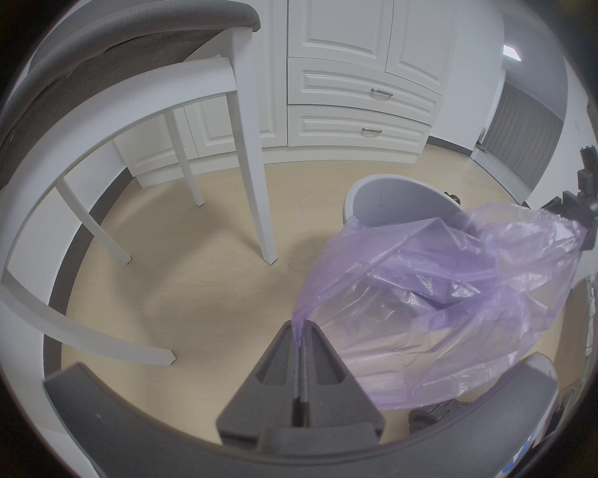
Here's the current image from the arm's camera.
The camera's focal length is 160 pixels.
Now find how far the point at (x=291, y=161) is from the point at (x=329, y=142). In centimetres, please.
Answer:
around 20 centimetres
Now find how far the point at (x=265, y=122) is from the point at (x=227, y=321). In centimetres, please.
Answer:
around 69 centimetres
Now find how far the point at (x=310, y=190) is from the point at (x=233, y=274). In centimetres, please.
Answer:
around 40 centimetres
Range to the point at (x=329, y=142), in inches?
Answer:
around 26 inches
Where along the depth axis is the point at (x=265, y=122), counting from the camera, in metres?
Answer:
around 0.55 metres
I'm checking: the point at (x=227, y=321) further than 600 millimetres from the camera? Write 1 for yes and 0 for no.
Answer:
0
